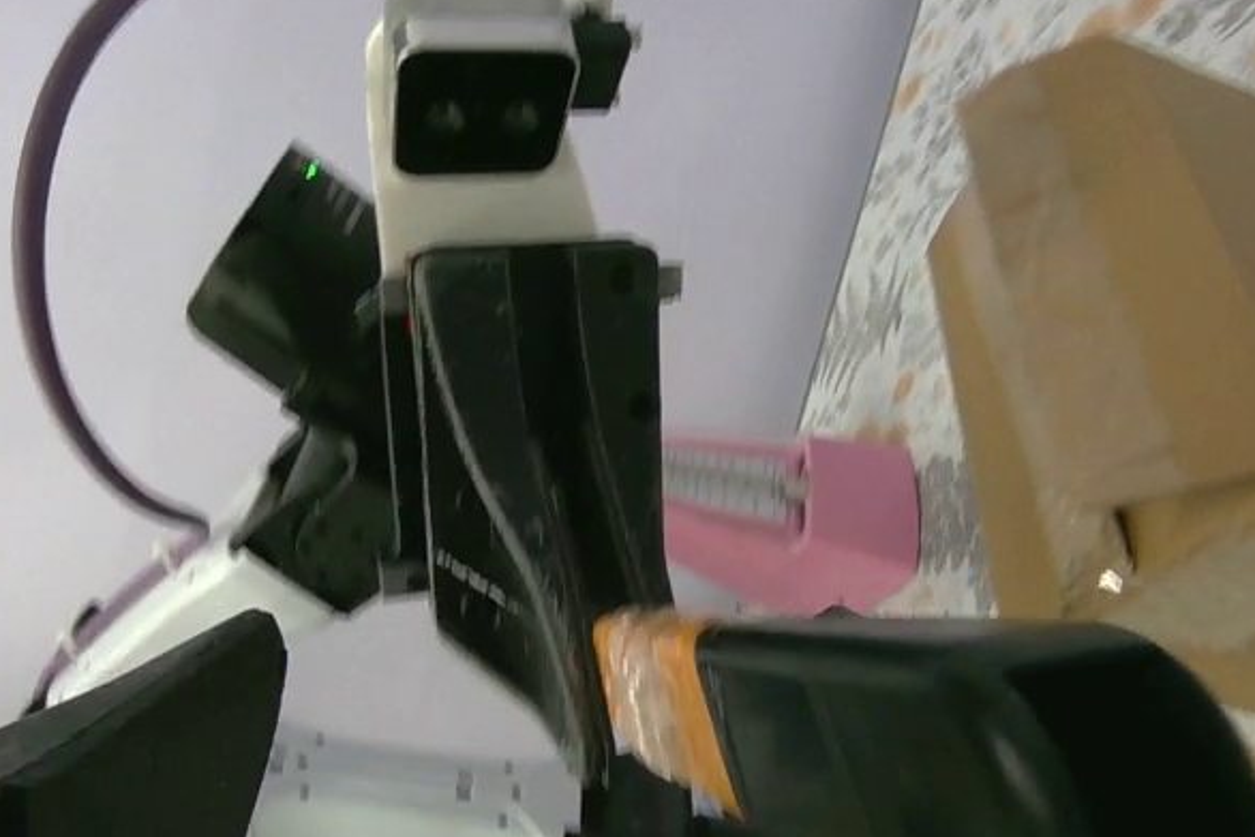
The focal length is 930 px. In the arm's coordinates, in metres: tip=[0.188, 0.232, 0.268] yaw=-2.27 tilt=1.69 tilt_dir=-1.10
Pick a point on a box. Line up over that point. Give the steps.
Box: at (1191, 242)
Where the gripper would land: (648, 649)
Error right in the image ~ 0.086 m
Error up in the image ~ 0.106 m
Image right, in the arm's axes = (cos(yaw), sin(yaw)) = (cos(-2.27), sin(-2.27)) = (-0.644, -0.765)
Image up, in the arm's axes = (-sin(yaw), cos(yaw)) = (0.765, -0.644)
Move = error right * image right + error up * image up = 0.086 * (-0.644, -0.765) + 0.106 * (0.765, -0.644) = (0.026, -0.134) m
Goal = tip + move = (0.188, 0.232) + (0.026, -0.134) = (0.214, 0.098) m
Distance to move = sqrt(0.026**2 + (-0.134)**2) = 0.136 m
Lined up before moving (within 0.02 m)? 0.136 >= 0.02, so no
